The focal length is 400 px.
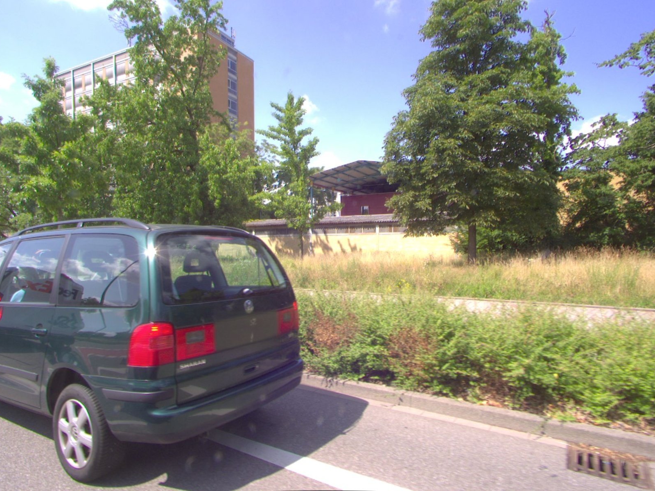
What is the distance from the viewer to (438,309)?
474cm

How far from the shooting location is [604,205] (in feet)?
61.3

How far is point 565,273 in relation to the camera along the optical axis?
1197 cm

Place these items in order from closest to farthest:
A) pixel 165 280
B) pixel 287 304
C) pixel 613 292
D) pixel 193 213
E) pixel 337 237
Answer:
pixel 165 280 < pixel 287 304 < pixel 613 292 < pixel 193 213 < pixel 337 237

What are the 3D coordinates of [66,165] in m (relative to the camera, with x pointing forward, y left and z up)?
(8.94, 5.84, 1.71)

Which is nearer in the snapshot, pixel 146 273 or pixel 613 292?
pixel 146 273

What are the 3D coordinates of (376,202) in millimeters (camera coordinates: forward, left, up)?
(53001, -6381, 5454)

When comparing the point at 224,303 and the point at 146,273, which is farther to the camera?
the point at 224,303

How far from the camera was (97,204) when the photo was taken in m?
21.2

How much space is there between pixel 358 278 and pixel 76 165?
805cm

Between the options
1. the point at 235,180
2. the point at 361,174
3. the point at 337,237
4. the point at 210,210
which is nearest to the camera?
the point at 235,180

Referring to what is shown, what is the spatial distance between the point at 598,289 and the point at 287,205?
40.8 ft

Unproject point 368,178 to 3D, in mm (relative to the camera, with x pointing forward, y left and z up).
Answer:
(51450, -5246, 8244)

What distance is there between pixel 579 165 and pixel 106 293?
20.7m

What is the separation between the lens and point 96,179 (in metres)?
10.0

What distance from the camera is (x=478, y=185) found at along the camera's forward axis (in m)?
14.1

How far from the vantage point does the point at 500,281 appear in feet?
36.4

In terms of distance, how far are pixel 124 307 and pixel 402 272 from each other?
1039 centimetres

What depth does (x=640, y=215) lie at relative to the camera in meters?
18.7

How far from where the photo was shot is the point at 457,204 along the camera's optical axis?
51.5ft

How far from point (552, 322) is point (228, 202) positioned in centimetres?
2021

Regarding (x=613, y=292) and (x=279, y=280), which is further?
(x=613, y=292)

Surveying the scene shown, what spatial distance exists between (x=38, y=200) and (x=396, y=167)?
11704 mm
